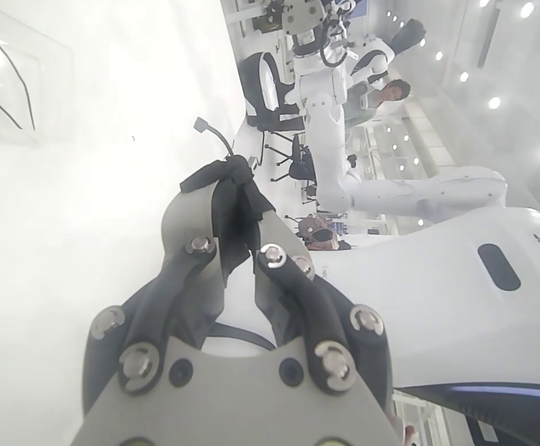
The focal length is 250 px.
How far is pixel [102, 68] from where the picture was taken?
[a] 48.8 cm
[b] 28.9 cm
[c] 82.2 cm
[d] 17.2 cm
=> b
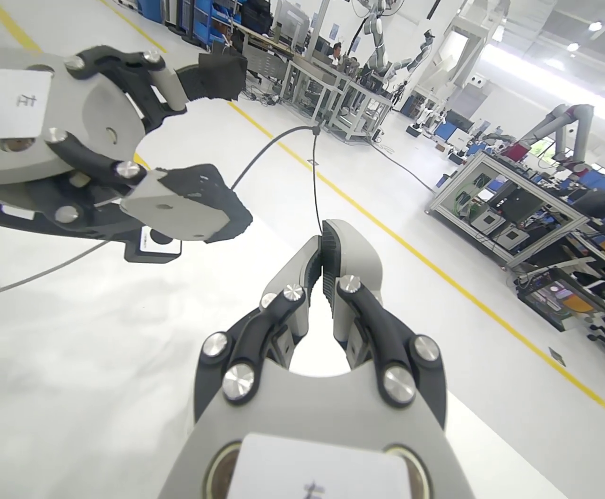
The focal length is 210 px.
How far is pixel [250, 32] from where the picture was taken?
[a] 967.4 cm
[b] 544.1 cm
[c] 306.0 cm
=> c
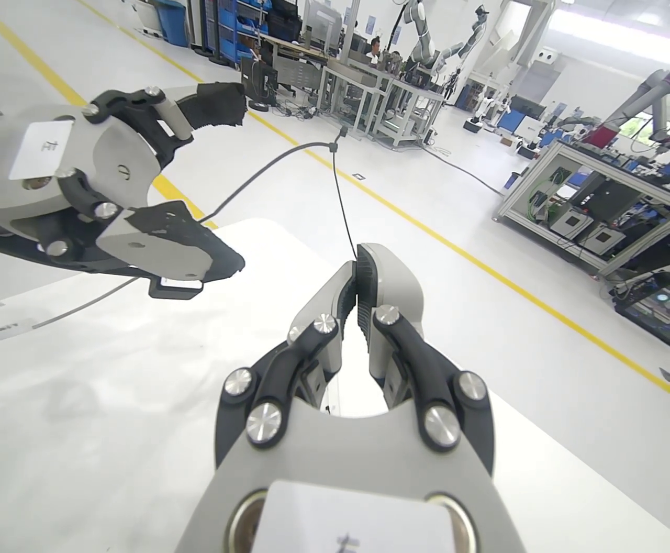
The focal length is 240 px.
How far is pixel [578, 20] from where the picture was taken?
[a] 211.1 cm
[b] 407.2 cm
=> b
